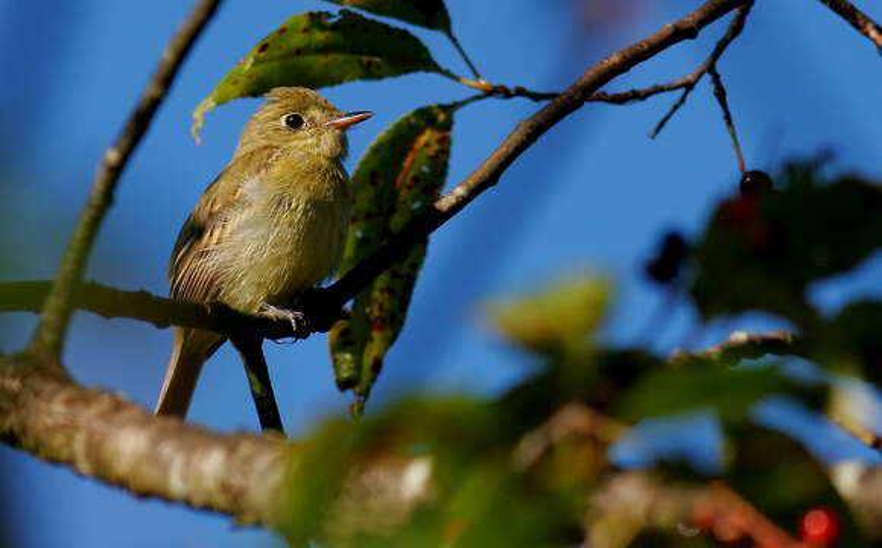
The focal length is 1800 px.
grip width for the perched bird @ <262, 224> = 5.5 centimeters
